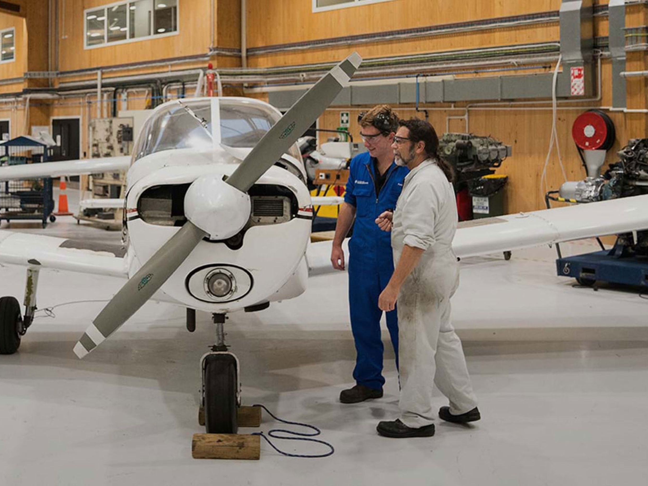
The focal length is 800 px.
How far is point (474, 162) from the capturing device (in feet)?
35.0

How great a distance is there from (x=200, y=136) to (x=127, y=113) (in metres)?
12.7

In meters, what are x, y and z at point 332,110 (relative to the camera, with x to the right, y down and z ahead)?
(0.18, -2.76, 16.68)

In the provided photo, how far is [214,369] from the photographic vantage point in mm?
4058

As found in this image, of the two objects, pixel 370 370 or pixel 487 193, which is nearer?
pixel 370 370

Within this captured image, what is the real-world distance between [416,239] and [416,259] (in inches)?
4.1

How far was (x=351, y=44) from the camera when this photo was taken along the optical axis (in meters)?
16.3

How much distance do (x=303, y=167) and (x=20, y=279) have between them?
17.5 feet

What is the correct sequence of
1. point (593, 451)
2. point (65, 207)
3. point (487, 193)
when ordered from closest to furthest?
point (593, 451), point (487, 193), point (65, 207)

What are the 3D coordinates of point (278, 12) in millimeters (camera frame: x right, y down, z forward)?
(-1020, -5195, 17924)

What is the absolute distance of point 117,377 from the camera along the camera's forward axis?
17.1ft

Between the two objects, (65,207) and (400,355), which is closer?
(400,355)

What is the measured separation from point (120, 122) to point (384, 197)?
12.8m

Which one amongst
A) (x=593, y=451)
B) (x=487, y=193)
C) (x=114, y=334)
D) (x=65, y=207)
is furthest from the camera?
(x=65, y=207)

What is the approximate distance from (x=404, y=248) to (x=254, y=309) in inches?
43.2

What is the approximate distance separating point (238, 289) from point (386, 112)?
149cm

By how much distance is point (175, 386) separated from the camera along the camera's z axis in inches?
197

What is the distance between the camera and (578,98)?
12374 millimetres

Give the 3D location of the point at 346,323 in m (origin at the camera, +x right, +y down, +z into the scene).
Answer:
(0.19, 0.70, 6.87)

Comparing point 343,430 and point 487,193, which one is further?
point 487,193

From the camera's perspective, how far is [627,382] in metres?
5.09

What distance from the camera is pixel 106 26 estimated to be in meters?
23.5

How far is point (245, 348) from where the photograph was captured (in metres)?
6.02
